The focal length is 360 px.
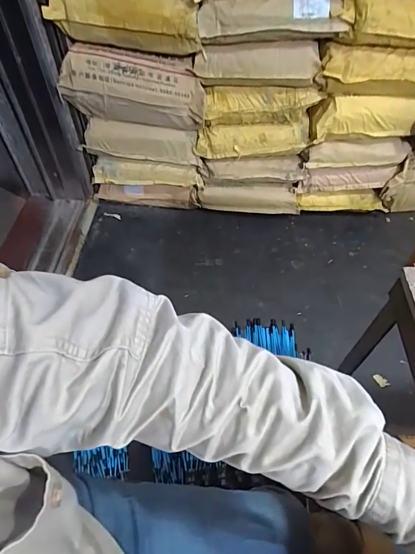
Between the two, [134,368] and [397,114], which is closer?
[134,368]

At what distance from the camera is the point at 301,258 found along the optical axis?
1.37 m

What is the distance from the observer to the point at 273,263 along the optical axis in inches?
54.39

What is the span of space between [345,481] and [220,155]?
1.25 meters

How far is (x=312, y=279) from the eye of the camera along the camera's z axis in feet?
4.39

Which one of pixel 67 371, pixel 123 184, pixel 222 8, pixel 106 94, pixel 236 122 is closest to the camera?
pixel 67 371

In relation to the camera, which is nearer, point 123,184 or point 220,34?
point 220,34

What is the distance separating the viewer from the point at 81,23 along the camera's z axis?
40.32 inches

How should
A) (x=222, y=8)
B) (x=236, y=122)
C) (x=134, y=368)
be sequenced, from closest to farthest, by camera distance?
(x=134, y=368)
(x=222, y=8)
(x=236, y=122)

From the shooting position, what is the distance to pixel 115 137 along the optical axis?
129.0 centimetres

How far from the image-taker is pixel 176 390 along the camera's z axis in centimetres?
22.6

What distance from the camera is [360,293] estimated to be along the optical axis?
4.327ft

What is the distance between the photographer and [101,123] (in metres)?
1.26

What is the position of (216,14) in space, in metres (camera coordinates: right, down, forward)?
(0.028, -0.776, 1.060)

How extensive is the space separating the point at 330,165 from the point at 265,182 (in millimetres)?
250

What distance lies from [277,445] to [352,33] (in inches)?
47.67

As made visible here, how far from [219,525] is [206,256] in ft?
3.54

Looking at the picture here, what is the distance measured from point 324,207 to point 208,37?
0.75m

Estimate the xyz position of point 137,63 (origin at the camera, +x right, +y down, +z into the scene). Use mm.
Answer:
(-215, -664, 1132)

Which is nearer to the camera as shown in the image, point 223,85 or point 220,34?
point 220,34

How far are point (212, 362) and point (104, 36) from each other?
114.0 cm

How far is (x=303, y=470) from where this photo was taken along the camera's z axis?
0.24 meters

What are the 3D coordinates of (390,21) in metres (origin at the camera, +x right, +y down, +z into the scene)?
(0.528, -0.737, 1.008)
